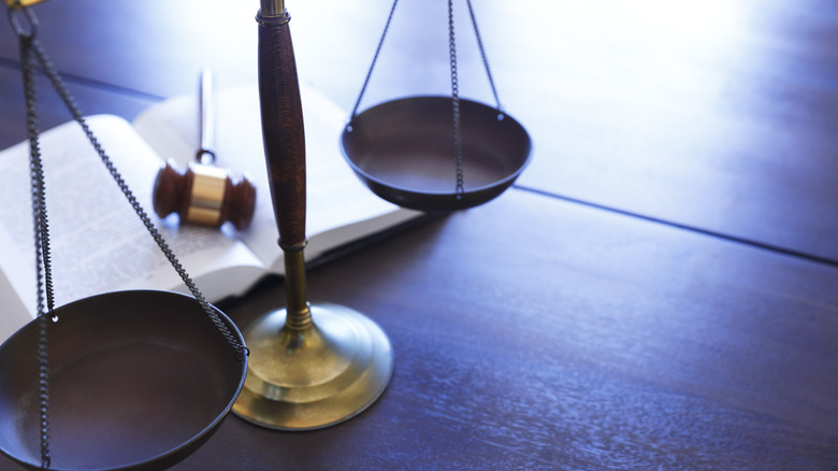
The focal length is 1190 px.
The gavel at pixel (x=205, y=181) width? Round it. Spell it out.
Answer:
Seven centimetres.
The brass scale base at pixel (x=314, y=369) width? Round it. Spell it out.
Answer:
Twelve centimetres.
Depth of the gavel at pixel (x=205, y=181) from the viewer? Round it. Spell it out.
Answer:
Ninety-four centimetres.
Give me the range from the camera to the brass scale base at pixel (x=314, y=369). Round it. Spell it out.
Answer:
Eighty-six centimetres.
